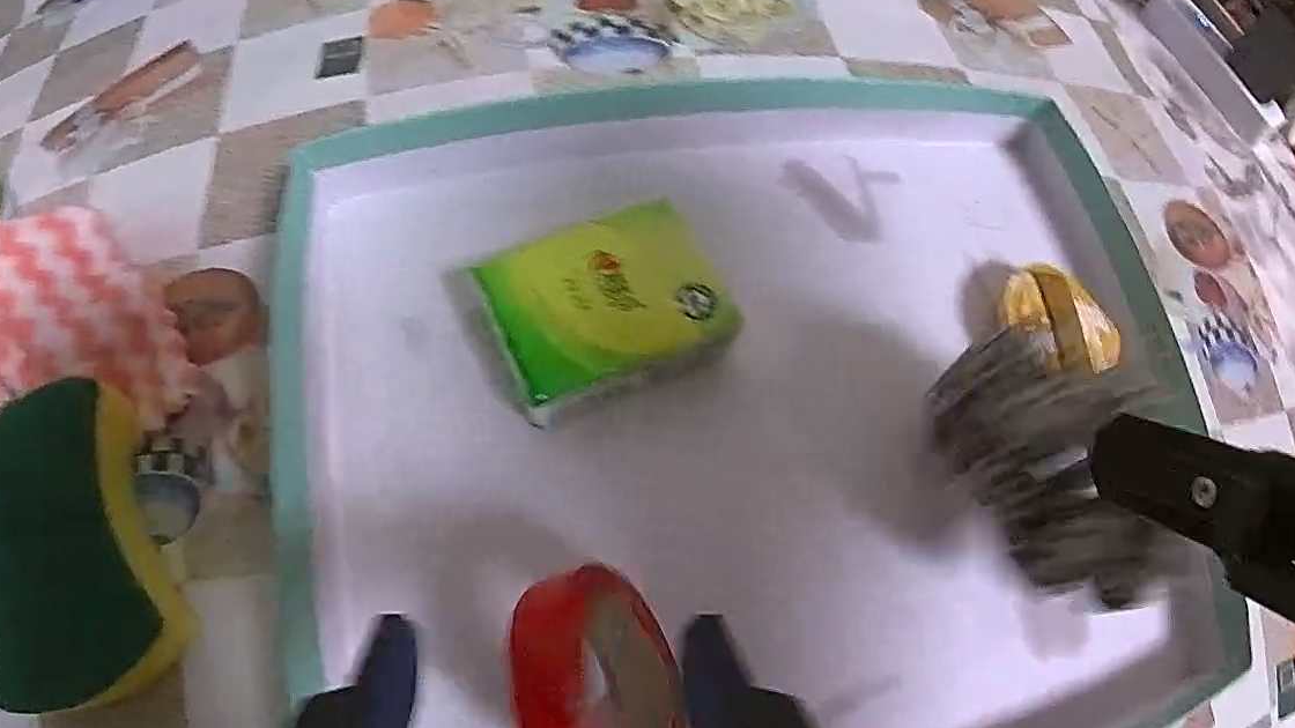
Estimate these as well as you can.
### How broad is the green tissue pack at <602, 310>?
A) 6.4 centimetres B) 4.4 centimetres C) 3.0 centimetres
A

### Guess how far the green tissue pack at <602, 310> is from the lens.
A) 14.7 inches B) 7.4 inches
B

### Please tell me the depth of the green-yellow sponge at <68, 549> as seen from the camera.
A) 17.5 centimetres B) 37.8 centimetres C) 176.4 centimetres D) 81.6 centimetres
A

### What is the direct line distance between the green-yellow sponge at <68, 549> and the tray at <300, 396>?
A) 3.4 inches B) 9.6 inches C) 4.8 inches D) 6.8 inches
A

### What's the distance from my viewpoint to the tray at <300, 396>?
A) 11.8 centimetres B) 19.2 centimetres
B

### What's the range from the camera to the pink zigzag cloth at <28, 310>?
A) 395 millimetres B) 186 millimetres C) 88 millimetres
B

